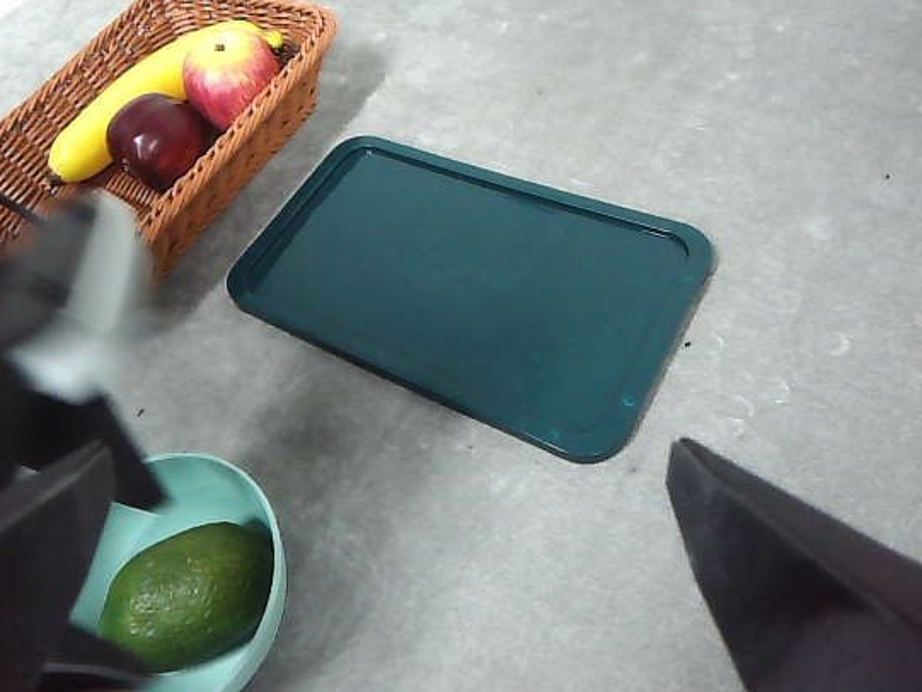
[request] I'm teleoperating. How do I nudge the gripper in its own frame to get to the avocado?
Options: right: 8.9cm, then up: 17.4cm, then forward: 15.7cm | right: 8.9cm, then down: 17.4cm, then forward: 15.7cm | left: 8.9cm, then down: 17.4cm, then forward: 15.7cm | left: 8.9cm, then up: 17.4cm, then forward: 15.7cm
[reply] left: 8.9cm, then down: 17.4cm, then forward: 15.7cm
[request] So is the bowl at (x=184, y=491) closer to the fingertips, or the dark green tray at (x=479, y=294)?
Options: the dark green tray | the bowl
[reply] the bowl
